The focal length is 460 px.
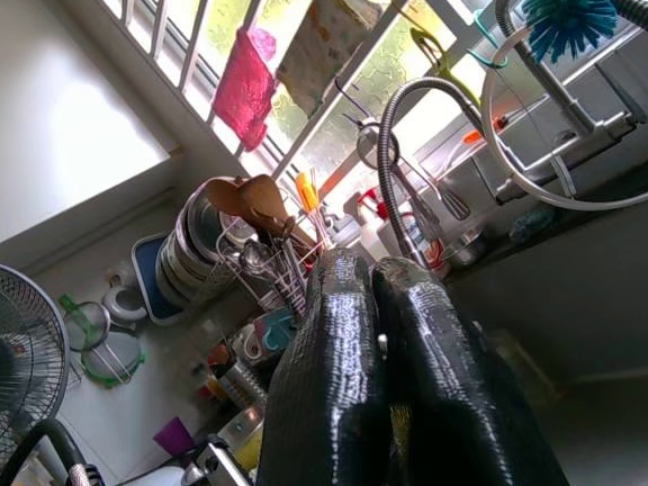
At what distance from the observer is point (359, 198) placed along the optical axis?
0.806 m

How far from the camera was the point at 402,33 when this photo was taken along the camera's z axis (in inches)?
26.40

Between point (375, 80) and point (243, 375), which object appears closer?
point (375, 80)

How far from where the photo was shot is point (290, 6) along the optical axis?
2.617ft

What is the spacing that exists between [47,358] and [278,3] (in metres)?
0.731

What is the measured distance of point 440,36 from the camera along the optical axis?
62.5 cm

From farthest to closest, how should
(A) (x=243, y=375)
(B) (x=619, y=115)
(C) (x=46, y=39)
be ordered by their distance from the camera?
1. (C) (x=46, y=39)
2. (A) (x=243, y=375)
3. (B) (x=619, y=115)

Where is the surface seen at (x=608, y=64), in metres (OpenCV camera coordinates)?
(0.302, -0.190, 0.471)

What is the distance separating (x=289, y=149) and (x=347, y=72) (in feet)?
0.986

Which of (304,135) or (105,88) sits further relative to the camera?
(105,88)

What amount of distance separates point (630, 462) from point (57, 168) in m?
1.180

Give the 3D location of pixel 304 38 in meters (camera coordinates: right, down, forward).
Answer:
(-0.034, -0.342, 0.753)

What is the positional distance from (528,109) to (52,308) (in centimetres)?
77.7

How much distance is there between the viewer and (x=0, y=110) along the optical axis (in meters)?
1.035

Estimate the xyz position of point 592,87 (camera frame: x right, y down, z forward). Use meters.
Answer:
(0.294, -0.171, 0.487)

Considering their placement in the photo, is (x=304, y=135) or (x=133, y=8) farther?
(x=133, y=8)

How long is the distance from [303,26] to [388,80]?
0.548 ft

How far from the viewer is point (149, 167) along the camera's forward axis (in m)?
1.107

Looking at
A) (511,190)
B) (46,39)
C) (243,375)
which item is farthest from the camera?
(46,39)

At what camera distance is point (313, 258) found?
34.84 inches

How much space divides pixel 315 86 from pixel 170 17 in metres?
0.467

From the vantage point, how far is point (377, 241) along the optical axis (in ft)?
2.757

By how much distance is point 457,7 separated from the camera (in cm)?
58.1
